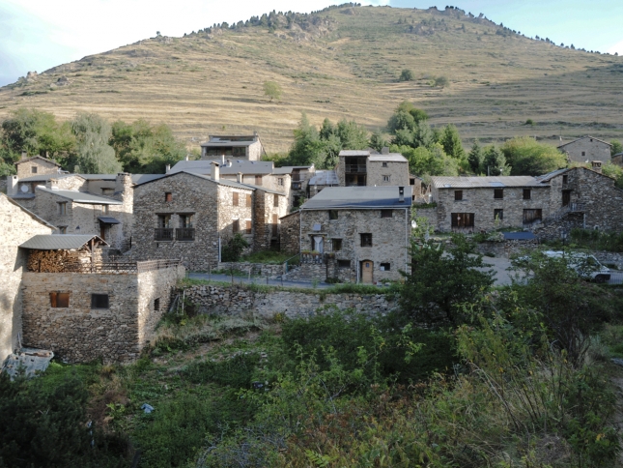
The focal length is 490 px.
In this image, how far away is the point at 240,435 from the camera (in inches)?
476

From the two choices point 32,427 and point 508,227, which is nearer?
point 32,427

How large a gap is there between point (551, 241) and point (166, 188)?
27.9 m

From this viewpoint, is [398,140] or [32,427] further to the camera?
[398,140]

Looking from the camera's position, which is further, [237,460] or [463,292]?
[463,292]

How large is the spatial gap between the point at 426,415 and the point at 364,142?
59.5 meters

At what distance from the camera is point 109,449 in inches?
607

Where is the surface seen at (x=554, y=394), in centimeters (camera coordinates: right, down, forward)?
(367, 242, 738)

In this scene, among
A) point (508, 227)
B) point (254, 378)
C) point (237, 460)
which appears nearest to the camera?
point (237, 460)

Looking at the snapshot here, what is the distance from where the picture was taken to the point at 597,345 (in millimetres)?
14041

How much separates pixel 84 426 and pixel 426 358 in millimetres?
10535

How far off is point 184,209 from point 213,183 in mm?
2667

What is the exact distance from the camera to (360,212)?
30.0 m

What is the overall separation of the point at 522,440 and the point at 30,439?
484 inches

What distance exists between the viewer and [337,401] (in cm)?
1159

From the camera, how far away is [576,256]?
24197mm

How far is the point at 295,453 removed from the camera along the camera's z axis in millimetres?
8203

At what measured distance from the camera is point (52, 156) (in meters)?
64.3

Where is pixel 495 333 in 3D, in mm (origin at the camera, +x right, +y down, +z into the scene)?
(3672, 1981, 9801)

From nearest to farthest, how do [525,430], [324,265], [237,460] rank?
[525,430], [237,460], [324,265]

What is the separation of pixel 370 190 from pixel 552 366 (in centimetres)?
2593

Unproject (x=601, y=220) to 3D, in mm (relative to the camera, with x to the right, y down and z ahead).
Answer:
(22752, -1026, 38477)

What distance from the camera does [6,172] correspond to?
59291 mm
